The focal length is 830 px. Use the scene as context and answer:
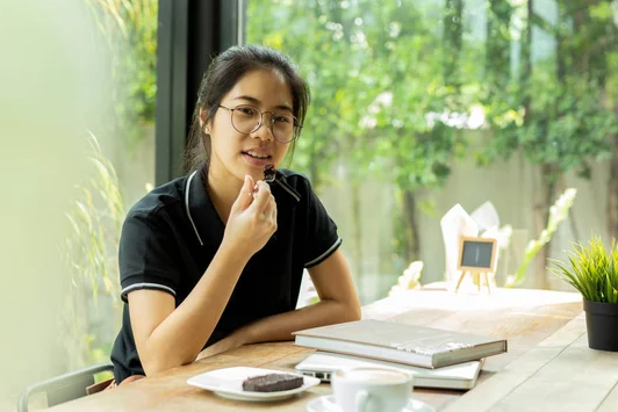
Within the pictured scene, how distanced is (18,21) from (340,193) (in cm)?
134

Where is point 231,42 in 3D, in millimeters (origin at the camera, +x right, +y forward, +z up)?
(-297, 3190, 629)

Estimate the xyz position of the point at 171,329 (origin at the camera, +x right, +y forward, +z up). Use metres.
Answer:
(-0.25, 1.51, -0.22)

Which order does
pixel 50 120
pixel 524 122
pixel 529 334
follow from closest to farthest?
pixel 529 334
pixel 50 120
pixel 524 122

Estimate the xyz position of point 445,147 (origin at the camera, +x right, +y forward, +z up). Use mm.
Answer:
(500, 3044, 213)

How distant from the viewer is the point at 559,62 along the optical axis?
2.88 metres

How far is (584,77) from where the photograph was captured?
112 inches

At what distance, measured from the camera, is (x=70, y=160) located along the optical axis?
8.40 ft

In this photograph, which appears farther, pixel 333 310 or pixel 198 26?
pixel 198 26

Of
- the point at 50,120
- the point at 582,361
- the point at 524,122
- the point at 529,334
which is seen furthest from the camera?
the point at 524,122

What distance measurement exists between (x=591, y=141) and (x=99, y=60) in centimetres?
167

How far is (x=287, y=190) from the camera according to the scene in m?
1.85

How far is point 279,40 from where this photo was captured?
10.6 feet

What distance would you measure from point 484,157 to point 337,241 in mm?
1166

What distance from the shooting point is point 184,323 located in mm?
1519

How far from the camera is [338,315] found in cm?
189

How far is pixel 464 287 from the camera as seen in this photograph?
2.54 meters

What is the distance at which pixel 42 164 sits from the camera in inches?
96.5

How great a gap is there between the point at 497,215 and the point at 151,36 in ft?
4.59

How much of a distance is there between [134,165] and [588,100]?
1.58 metres

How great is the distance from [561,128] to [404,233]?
2.23 feet

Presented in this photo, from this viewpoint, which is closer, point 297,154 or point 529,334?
point 529,334

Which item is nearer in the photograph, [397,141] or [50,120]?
[50,120]
